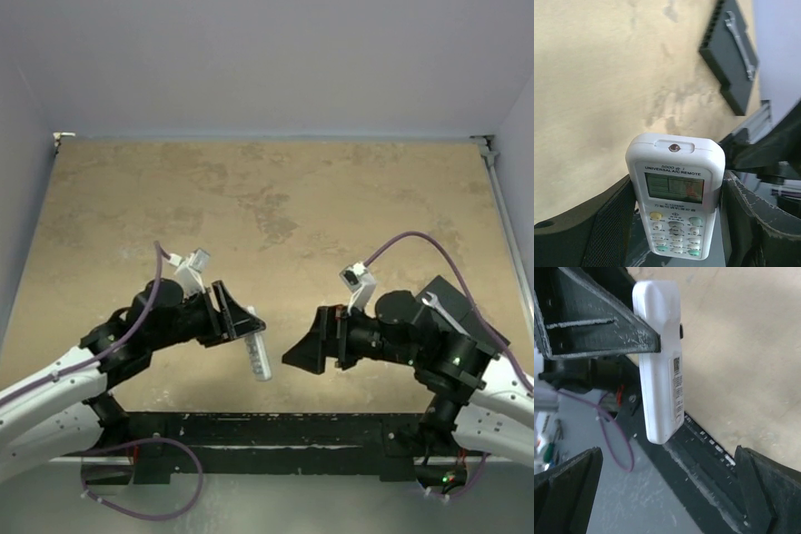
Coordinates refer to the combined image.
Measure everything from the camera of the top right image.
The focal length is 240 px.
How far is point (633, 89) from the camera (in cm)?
30.7
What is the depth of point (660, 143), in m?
0.113
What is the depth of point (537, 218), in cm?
22.0
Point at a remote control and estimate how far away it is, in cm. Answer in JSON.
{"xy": [675, 194], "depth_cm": 12.7}
